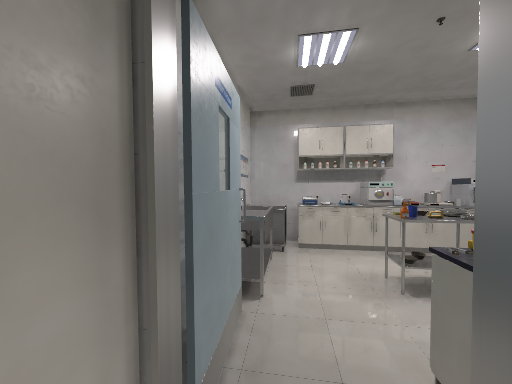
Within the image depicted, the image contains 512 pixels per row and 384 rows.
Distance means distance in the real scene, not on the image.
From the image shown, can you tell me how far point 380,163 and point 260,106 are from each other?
108.62 inches

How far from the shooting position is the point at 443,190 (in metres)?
4.24

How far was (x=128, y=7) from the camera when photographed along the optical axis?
2.432 feet

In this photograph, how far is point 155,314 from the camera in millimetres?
764

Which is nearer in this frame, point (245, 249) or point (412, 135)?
point (245, 249)

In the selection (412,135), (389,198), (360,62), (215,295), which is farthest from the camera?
(412,135)

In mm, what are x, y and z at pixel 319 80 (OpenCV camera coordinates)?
(1012, -1777, 3394)

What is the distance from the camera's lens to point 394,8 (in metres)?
2.02

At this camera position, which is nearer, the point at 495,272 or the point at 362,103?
the point at 495,272

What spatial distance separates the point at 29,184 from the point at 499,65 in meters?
1.30

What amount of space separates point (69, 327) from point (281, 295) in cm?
215.5

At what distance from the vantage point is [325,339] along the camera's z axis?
1702 millimetres

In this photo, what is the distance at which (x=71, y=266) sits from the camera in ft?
1.79

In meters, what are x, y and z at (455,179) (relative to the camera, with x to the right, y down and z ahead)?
(3.786, -0.237, 4.041)

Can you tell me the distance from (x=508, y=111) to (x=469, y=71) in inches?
150.74

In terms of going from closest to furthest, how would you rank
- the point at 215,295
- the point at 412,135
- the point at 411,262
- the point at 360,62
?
the point at 215,295
the point at 411,262
the point at 360,62
the point at 412,135

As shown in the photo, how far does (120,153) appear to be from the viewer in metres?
0.70

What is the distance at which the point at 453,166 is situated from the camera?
419.6 cm

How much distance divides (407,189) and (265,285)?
3.63 metres

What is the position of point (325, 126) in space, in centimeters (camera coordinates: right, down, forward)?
(138.4, -130.5, 424.1)

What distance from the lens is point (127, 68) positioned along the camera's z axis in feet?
2.42

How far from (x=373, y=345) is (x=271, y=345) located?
30.82 inches

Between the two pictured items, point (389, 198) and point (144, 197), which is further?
point (389, 198)
